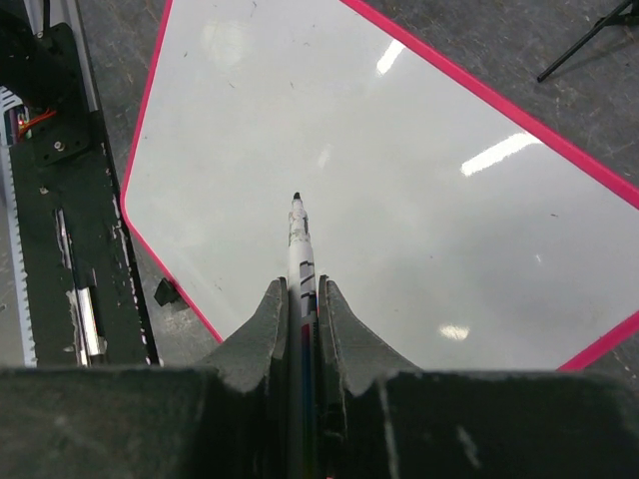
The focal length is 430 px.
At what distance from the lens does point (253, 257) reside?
32.1cm

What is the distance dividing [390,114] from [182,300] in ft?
0.912

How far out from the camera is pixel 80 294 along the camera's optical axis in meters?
0.430

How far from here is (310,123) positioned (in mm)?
262

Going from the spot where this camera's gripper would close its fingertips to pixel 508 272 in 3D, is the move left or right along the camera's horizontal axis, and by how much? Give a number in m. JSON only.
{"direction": "right", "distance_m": 0.096}

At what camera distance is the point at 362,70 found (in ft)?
0.764

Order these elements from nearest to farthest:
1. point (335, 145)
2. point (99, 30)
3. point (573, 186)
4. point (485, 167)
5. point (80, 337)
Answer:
point (573, 186), point (485, 167), point (335, 145), point (80, 337), point (99, 30)

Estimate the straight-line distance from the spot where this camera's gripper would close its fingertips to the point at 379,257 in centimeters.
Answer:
11.3

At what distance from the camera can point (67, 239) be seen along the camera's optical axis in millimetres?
449

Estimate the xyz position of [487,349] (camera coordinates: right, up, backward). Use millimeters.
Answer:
(88, -58, -226)

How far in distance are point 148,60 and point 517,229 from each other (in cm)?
47.6

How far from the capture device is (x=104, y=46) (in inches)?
20.87

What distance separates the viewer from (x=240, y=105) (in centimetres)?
29.2

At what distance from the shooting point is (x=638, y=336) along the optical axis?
342 mm

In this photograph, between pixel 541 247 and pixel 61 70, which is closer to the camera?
pixel 541 247

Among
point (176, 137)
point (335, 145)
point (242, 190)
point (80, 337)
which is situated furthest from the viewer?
point (80, 337)

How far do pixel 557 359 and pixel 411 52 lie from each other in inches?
6.46

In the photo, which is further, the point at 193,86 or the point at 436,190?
the point at 193,86

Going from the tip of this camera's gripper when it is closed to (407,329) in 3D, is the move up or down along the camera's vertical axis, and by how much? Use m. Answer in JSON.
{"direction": "down", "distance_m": 0.036}

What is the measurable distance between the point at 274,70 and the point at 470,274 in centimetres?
16.9

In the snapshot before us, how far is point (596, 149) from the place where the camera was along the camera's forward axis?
0.391 meters

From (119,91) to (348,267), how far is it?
39.7 centimetres

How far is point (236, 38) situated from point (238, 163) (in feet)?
0.267

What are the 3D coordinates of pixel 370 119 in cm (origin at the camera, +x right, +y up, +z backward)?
(2.8, 6.6, -23.8)

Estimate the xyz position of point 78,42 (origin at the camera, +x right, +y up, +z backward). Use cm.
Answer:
(-30.5, 25.0, -53.7)

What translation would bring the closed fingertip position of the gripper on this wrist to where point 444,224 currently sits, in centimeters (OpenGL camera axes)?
(6.9, 2.5, -7.6)

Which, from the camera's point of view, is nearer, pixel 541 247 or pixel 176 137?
pixel 541 247
